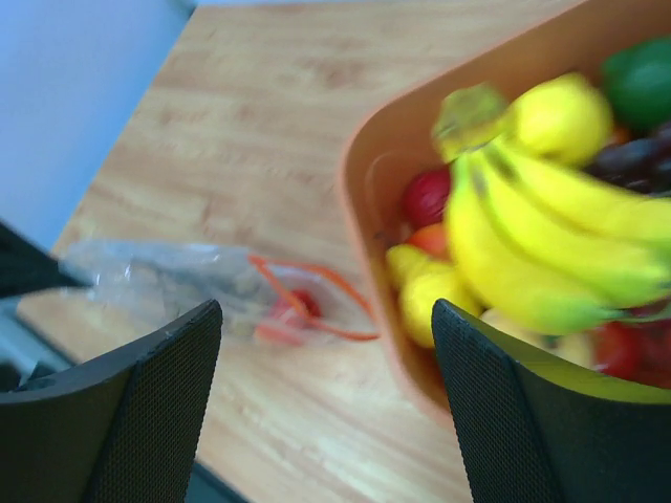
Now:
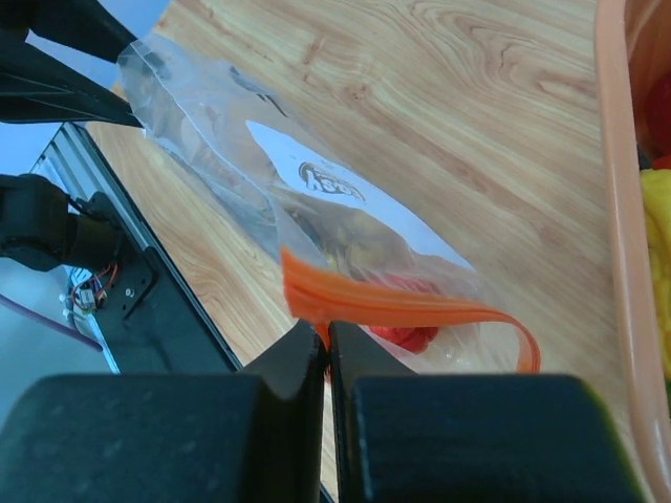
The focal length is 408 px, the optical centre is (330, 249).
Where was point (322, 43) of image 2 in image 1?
[213, 205]
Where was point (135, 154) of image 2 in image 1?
[73, 321]
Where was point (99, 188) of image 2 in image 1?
[38, 358]
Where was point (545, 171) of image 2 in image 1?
hidden
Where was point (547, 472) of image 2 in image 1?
on the gripper
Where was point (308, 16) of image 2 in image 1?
[198, 189]
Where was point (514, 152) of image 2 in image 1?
[352, 249]
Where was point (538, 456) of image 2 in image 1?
on the gripper
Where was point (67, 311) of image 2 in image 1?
hidden
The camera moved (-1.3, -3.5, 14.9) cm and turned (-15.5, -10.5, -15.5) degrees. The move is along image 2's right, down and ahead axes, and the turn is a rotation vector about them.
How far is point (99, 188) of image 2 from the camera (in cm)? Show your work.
Match in image 1: (38, 358)
Lens distortion: small
Corrected for the turn = (38, 358) rotated by (15.5, 10.5, 15.5) degrees = (139, 178)
Parallax in x = 139 - 99 = 40 px
Pixels from centre = 139 - 330 = -191 px
Depth = (focal length * move right - pixels from centre * move ahead) / parallax = (408 * (-1.3) - (-191) * 14.9) / 40 = (-530.4 - (-2845.9)) / 40 = 2315.5 / 40 = 57.9 cm
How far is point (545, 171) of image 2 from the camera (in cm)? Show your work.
Match in image 1: hidden, so can't triangulate
Estimated depth ~ 30.2 cm
